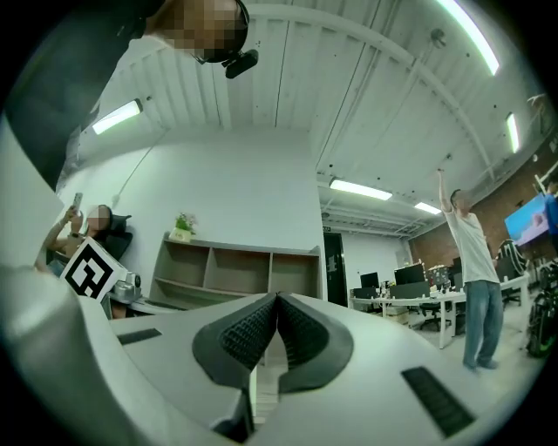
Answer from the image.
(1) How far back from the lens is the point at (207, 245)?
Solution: 61.9 cm
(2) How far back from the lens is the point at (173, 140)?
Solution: 120.0 cm
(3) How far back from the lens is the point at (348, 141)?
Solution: 163.2 cm
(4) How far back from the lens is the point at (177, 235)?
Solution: 61.9 cm
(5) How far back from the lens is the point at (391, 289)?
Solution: 187.5 cm
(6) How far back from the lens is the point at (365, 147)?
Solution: 167.2 cm
